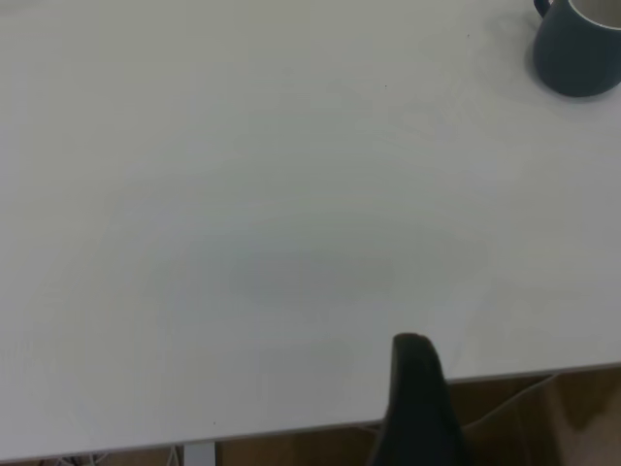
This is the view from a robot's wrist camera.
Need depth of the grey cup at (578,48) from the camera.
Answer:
52.1 cm
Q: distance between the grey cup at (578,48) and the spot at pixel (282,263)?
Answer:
31.8 cm
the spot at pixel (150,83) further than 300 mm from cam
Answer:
Yes
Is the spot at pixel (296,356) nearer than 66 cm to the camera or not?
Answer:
Yes
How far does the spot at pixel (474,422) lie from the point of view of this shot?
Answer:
123.7 cm
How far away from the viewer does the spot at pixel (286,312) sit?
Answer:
47.8 cm
